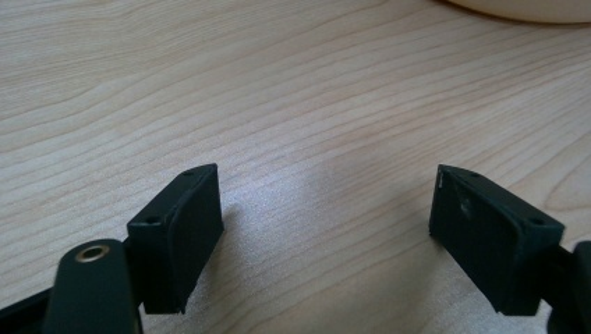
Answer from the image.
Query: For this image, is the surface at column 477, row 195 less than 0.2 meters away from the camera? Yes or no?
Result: yes
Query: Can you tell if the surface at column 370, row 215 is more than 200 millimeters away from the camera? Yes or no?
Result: no
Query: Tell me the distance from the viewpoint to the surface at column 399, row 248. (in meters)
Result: 0.103 meters
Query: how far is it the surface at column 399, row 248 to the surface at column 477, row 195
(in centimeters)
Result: 3.6 centimeters
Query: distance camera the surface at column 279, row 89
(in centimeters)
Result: 13.6 centimeters
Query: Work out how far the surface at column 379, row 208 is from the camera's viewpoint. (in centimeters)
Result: 10.9 centimeters
